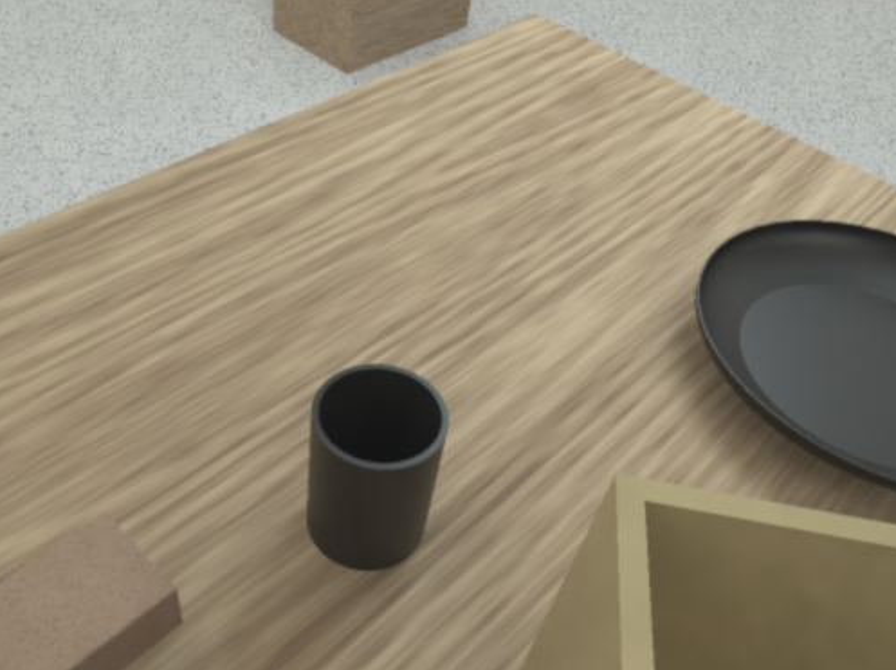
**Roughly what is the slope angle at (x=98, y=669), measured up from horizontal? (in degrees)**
90°

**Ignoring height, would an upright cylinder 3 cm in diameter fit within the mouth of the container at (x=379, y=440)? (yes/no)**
yes

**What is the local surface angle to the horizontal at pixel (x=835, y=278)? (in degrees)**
17°

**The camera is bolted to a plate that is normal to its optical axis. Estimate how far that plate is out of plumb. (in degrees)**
43°

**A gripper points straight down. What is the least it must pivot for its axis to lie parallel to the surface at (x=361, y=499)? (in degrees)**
0°

